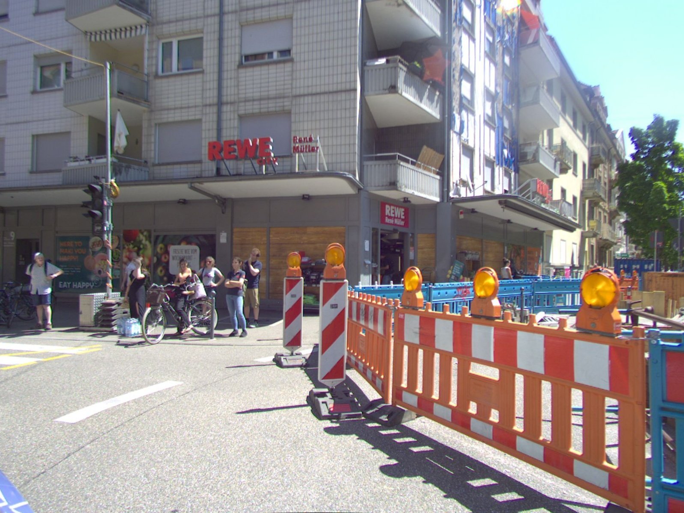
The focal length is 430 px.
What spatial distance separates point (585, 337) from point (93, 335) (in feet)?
35.8

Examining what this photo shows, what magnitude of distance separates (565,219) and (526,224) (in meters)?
1.86

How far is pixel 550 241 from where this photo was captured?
83.2ft

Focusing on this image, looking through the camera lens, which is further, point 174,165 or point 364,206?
point 174,165

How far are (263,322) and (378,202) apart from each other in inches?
183

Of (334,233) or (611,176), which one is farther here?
(611,176)

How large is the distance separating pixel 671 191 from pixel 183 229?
3368 centimetres

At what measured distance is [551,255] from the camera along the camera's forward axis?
998 inches

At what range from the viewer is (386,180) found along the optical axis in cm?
1227

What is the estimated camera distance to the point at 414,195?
1276 cm

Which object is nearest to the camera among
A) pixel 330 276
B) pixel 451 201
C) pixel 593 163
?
pixel 330 276

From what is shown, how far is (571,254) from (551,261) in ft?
20.1

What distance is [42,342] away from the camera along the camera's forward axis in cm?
840

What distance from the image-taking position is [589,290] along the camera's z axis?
12.8m

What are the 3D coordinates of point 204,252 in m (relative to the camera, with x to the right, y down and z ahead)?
(-4.35, -0.13, 13.27)

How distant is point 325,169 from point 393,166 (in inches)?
76.9

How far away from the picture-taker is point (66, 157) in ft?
46.7

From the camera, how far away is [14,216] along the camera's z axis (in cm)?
1503

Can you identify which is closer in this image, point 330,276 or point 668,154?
point 330,276

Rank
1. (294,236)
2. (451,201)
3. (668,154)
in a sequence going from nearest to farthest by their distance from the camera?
1. (294,236)
2. (451,201)
3. (668,154)

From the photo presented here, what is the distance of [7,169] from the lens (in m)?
14.6

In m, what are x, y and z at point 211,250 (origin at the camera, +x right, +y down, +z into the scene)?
(-4.07, -0.17, 13.15)

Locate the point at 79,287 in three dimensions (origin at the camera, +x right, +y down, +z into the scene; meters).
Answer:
(-9.02, 1.02, 14.24)
